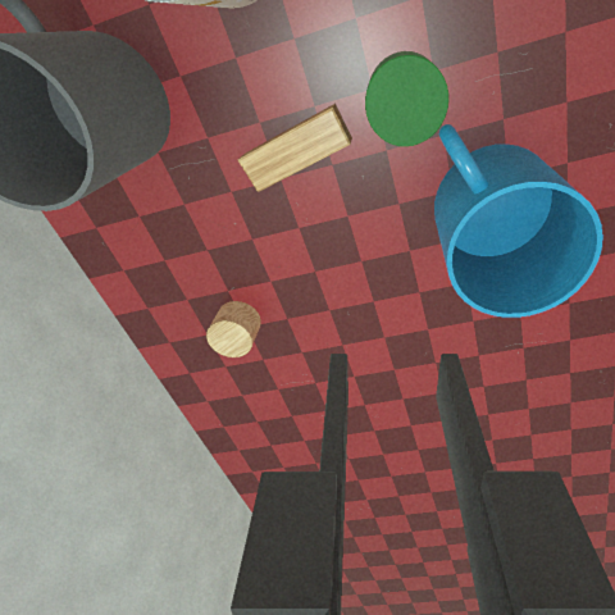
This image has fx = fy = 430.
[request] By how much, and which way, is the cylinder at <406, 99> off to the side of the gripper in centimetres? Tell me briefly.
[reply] About 1.7 cm to the right.
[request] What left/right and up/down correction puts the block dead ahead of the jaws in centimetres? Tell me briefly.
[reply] The offset is 5.4 cm to the left and 2.6 cm up.
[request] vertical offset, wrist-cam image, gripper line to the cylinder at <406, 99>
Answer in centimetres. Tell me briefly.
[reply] The cylinder at <406, 99> is 5.9 cm up.
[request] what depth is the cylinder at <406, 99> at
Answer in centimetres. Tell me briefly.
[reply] Roughly 25.6 cm from the viewpoint.
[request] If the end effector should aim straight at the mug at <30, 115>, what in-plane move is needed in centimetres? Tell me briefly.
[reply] Jog 22.8 cm to the left and 4.7 cm up.
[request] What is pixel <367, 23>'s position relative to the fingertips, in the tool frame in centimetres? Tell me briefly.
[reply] The fingertips need to go 0.6 cm to the left, 9.8 cm up and 22.1 cm forward.
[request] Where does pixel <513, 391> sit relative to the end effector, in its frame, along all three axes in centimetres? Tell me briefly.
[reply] I'd say 14.4 cm to the right, 21.2 cm down and 22.3 cm forward.
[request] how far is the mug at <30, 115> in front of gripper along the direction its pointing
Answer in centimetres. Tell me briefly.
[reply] 20.5 cm ahead.
